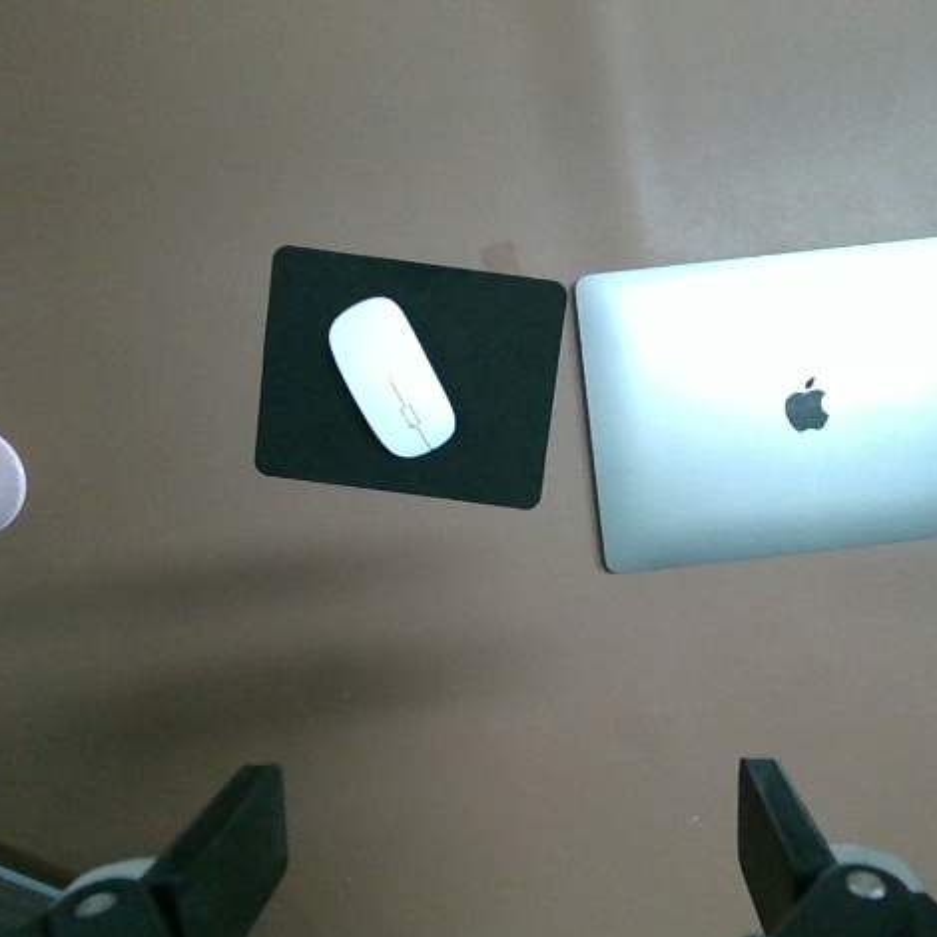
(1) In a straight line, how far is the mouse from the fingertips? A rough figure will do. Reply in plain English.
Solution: 0.40 meters.
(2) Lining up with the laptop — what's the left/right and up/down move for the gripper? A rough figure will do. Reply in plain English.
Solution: Just 0.17 meters to the right and 0.09 meters up.
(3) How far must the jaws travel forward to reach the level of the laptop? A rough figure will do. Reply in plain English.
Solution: It's 0.39 meters.
